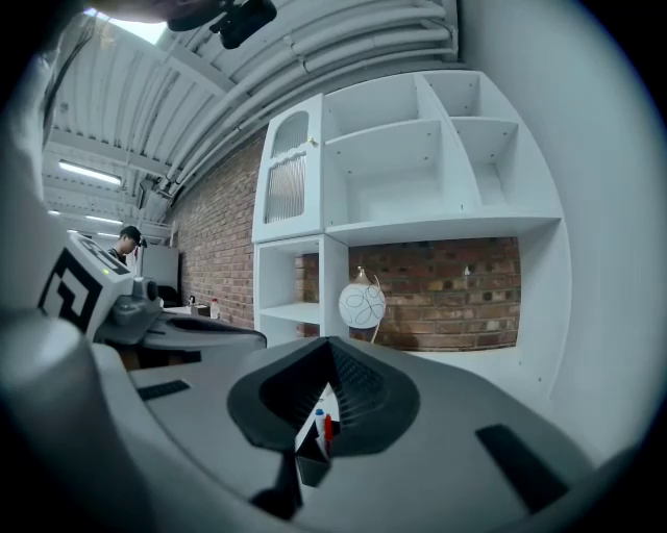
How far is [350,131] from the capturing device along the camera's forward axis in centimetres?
68.0

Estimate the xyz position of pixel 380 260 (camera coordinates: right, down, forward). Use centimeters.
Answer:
(21.5, 0.1, 65.9)

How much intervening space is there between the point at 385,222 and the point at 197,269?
1.942 meters

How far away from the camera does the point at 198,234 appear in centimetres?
148.5

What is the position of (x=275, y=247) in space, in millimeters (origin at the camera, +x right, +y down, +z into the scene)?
(-201, -48, 548)

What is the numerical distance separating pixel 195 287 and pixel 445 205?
2231mm

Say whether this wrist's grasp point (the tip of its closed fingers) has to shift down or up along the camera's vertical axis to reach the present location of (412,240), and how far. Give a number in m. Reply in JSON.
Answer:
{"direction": "up", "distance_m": 0.125}

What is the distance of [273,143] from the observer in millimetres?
562

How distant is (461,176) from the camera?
1.042ft

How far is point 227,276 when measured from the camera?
1133mm

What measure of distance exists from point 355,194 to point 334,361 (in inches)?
26.74

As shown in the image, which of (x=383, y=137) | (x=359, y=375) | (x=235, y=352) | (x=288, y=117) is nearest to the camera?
(x=359, y=375)

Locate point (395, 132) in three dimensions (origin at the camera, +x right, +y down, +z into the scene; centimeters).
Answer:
(20.3, -40.4, 39.4)

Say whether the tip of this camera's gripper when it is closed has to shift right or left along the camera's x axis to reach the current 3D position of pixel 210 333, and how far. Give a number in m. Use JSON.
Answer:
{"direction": "left", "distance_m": 0.092}

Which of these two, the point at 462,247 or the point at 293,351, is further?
the point at 462,247

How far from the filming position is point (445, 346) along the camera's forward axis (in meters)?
0.510

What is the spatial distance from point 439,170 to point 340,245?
46.4 cm

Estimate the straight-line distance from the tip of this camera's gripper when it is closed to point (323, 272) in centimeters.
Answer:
32.6

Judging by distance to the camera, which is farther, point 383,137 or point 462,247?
point 462,247

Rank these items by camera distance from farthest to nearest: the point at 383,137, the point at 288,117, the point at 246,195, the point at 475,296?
the point at 246,195
the point at 288,117
the point at 475,296
the point at 383,137

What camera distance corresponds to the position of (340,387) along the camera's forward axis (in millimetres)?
88

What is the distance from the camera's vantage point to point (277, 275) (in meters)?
0.626

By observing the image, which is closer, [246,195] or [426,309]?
[426,309]

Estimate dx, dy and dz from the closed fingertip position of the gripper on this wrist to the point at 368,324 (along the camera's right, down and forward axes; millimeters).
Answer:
(102, 111, 272)

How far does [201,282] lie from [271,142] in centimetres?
154.3

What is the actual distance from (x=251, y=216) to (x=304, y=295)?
71.6 cm

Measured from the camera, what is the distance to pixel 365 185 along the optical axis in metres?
0.644
